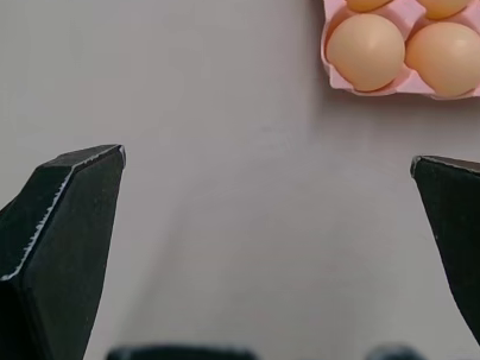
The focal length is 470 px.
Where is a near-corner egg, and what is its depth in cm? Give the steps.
Location: (447, 52)
Endpoints: (422, 29), (477, 85)
Size in the image = √((477 - 422)² + (85 - 29)²) = 78 px
Physical size ≈ 4.0 cm
Distance = focal length · physical size / size in the image = 470 · 4.0 / 78 = 24.1 cm
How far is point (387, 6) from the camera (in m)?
0.245
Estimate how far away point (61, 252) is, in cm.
6.7
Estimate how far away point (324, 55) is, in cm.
24.3
